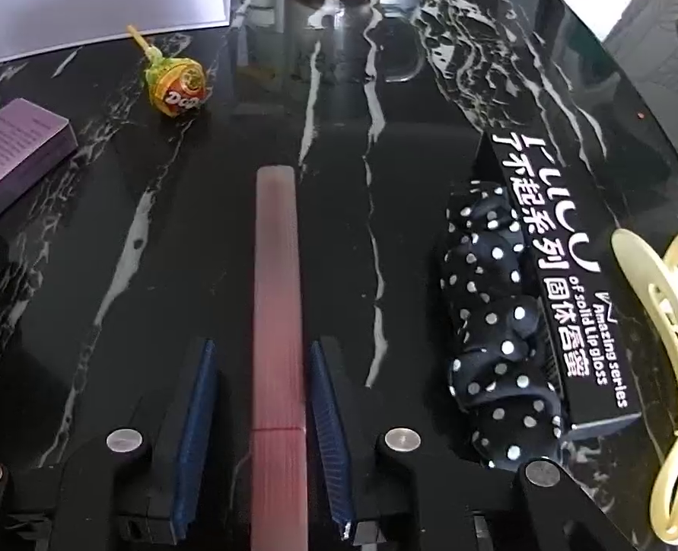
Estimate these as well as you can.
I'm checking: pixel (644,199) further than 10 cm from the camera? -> yes
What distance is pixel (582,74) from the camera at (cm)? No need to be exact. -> It's 24 cm away.
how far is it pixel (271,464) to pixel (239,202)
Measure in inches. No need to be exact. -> It's about 4 in.
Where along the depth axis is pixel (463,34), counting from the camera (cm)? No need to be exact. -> It's about 26 cm away.
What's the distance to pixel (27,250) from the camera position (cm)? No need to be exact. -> About 15 cm.
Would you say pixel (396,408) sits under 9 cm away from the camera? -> no
